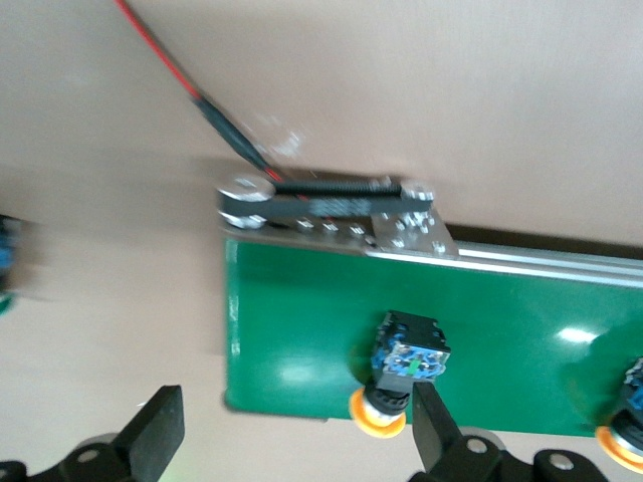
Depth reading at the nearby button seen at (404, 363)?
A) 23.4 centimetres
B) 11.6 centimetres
A)
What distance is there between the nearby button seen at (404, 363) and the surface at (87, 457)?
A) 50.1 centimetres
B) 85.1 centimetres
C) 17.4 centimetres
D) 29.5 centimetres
C)
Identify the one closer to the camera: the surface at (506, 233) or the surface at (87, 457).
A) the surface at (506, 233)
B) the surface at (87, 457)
B)
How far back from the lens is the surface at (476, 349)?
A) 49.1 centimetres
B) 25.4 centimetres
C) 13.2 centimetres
B)
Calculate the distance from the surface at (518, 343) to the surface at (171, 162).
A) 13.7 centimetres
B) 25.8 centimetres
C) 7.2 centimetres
B)
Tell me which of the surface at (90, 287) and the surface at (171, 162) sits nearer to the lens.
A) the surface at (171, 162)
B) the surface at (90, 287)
A)
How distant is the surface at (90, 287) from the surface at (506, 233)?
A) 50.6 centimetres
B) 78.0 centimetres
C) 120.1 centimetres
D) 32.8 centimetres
D)
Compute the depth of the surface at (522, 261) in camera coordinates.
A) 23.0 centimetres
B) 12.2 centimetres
A)
